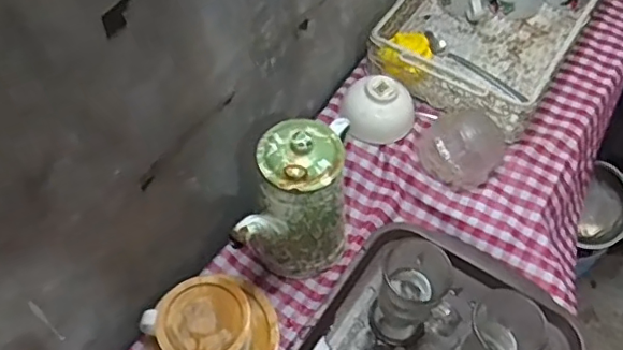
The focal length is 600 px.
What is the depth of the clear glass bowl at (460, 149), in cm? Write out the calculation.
Endpoints: (487, 114), (436, 180)
Actual size: about 11.4 cm
Apparent size = sqrt((487 - 436)^2 + (180 - 114)^2) = 83 px
Depth = focal length * actual size / apparent size = 600 * 11.4 / 83 = 82.4 cm
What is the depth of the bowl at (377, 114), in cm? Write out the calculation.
Endpoints: (339, 111), (415, 111)
Actual size: about 11.0 cm
Apparent size = 415 - 339 = 76 px
Depth = focal length * actual size / apparent size = 600 * 11.0 / 76 = 86.8 cm
